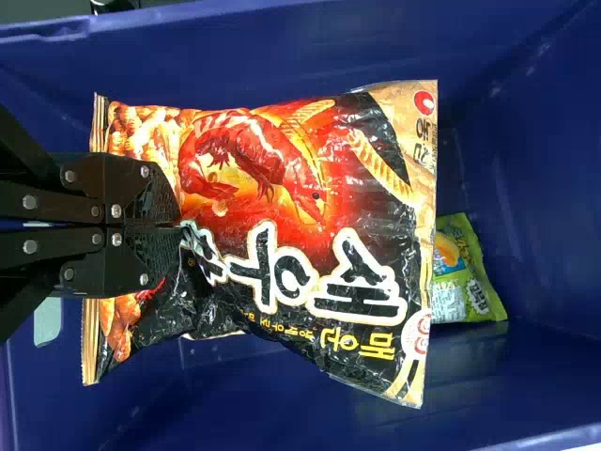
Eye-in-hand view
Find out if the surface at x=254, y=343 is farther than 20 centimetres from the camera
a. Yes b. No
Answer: a
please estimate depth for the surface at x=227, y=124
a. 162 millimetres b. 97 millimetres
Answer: a
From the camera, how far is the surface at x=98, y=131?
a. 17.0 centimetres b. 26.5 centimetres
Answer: a
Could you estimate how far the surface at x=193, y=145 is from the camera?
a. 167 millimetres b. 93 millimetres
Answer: a
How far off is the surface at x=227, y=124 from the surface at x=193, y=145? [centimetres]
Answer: 1.9 centimetres.
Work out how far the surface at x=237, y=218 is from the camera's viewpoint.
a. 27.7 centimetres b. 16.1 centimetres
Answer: b
